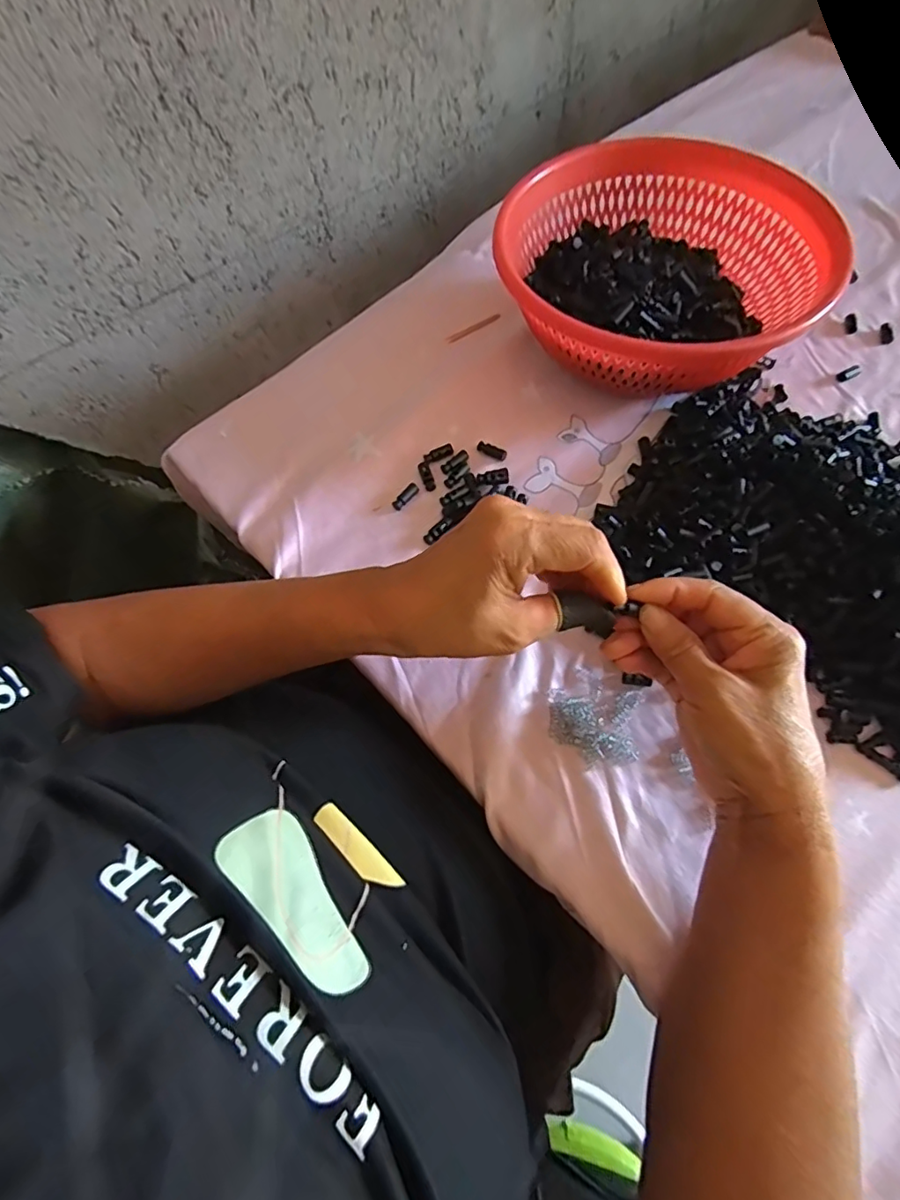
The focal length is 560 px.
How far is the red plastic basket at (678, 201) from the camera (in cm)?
46.8
